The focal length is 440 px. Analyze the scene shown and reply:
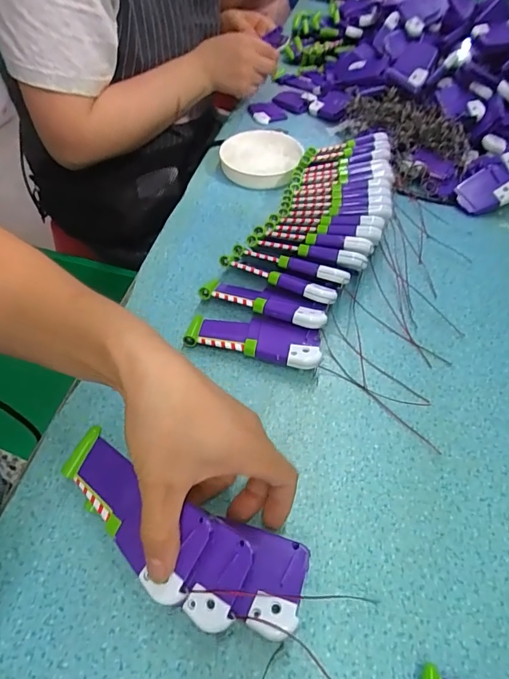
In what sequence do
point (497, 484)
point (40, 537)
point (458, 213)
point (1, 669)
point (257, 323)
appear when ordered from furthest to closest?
point (458, 213) → point (257, 323) → point (497, 484) → point (40, 537) → point (1, 669)

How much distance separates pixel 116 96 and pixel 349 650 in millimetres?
713

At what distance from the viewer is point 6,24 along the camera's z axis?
50.0 cm

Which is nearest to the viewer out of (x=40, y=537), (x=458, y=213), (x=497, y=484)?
(x=40, y=537)

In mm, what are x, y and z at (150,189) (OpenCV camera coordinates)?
(-178, -258, 746)

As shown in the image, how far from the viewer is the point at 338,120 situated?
0.701 meters

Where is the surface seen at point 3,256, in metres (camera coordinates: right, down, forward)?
(-0.169, -0.056, 0.293)

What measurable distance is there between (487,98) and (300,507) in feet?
2.104

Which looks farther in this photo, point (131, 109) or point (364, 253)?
point (131, 109)

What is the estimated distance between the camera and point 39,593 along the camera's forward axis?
26.9 centimetres

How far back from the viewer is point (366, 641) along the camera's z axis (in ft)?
0.853

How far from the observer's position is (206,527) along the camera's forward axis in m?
0.251

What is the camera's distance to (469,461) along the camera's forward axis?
13.12 inches

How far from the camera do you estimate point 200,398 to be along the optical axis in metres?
0.232

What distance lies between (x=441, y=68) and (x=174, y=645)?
0.764 meters

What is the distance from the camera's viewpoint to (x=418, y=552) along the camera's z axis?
0.953 ft

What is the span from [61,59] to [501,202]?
0.572m

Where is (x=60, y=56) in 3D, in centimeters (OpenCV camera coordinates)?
(-23.3, -34.0, 52.3)

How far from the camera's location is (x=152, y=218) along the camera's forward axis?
75.8cm

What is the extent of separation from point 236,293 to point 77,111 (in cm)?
35.9

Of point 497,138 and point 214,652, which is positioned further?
point 497,138

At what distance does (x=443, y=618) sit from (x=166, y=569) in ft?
0.570

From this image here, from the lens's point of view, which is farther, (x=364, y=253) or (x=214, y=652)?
(x=364, y=253)
